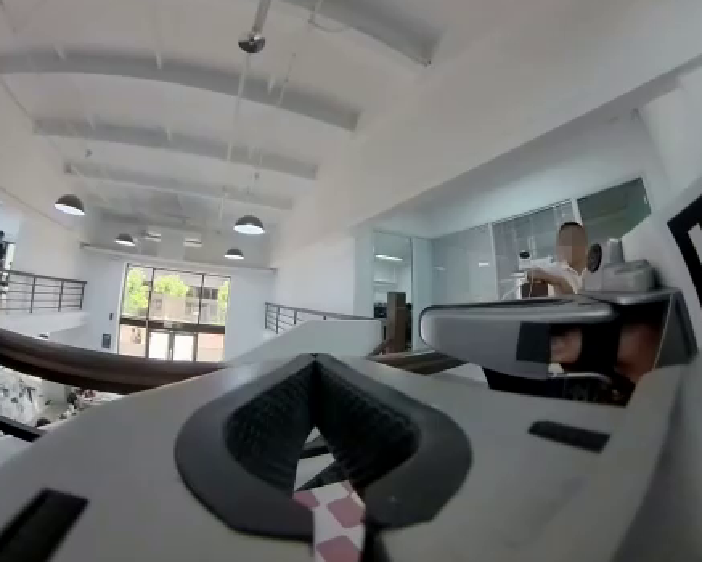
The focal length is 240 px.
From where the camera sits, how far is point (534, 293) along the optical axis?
136.9cm

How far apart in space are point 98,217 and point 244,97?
5307mm

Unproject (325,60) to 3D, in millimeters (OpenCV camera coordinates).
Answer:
(-202, -2385, 1965)

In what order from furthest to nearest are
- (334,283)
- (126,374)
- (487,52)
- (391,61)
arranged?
(334,283) → (391,61) → (487,52) → (126,374)

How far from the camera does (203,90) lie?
6.751ft

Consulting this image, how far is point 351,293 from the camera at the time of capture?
351.2 cm

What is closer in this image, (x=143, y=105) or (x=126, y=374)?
(x=126, y=374)

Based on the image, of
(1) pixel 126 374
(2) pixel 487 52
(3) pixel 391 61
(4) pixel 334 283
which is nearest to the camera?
(1) pixel 126 374

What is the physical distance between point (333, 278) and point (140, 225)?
5.084m

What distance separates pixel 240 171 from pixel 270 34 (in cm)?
261.1

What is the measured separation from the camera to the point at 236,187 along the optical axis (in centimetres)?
436.8

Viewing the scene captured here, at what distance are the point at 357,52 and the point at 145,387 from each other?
3.045 meters

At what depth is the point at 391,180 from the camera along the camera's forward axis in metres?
2.531

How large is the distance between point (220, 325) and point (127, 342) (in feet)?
8.396

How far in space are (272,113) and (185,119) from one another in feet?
4.537

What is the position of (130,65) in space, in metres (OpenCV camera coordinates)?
(-2.579, -2.513, 1.431)

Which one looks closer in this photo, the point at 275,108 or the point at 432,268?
the point at 275,108

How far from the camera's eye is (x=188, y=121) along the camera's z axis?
8.413 ft

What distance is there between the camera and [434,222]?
3.688m

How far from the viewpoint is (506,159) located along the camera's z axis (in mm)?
1606

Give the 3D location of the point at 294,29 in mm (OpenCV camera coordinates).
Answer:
(-460, -2414, 1538)

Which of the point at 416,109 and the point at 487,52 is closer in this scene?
the point at 487,52

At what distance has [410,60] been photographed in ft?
5.829
